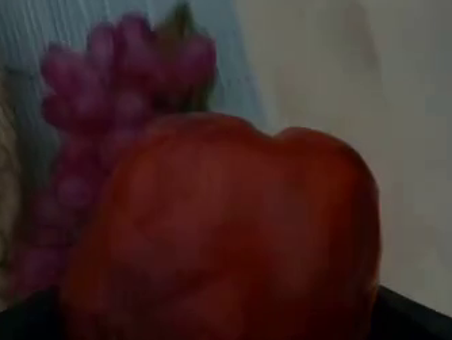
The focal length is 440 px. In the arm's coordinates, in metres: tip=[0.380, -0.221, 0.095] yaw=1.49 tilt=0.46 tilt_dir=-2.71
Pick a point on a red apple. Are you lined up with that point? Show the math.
Red apple: at (217, 285)
Going straight down, the gripper lands at: (220, 311)
Offset right in the image ≈ 0.004 m
Offset up in the image ≈ 0.008 m
Image right, in the arm's axes = (cos(yaw), sin(yaw)) = (cos(1.49), sin(1.49)) = (0.081, 0.997)
Image up, in the arm's axes = (-sin(yaw), cos(yaw)) = (-0.997, 0.081)
Move = offset right * image right + offset up * image up = 0.004 * (0.081, 0.997) + 0.008 * (-0.997, 0.081) = (-0.008, 0.005) m
Goal = tip + move = (0.380, -0.221) + (-0.008, 0.005) = (0.372, -0.216) m
Length of the move = sqrt((-0.008)^2 + 0.005^2) = 0.009 m
Lined up (within 0.02 m)? 0.009 < 0.02, so yes
